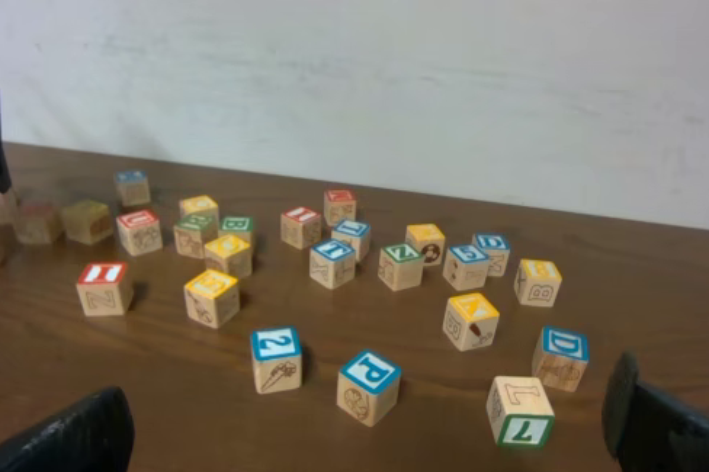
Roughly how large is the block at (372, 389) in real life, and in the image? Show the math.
Real span ~ 4.2 cm
Opposite edges: (341, 368), (394, 404)
Apparent span = sqrt((394 - 341)**2 + (404 - 368)**2) = 64 px
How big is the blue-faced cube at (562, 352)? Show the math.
Real span ~ 4.2 cm
Opposite edges: (551, 387), (569, 332)
Apparent span = sqrt((569 - 551)**2 + (387 - 332)**2) = 58 px
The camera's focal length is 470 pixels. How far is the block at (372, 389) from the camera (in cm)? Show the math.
Depth = focal length * real span / apparent span = 470 * 4.2 / 64 = 30.8 cm
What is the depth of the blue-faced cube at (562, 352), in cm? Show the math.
Depth = focal length * real span / apparent span = 470 * 4.2 / 58 = 34.0 cm
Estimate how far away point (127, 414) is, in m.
0.092
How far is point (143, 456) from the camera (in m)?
0.268
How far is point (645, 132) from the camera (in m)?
0.543
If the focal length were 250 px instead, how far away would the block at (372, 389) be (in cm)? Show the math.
Depth = focal length * real span / apparent span = 250 * 4.2 / 64 = 16.4 cm
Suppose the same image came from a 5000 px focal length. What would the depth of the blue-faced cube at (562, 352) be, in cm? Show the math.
Depth = focal length * real span / apparent span = 5000 * 4.2 / 58 = 362.1 cm
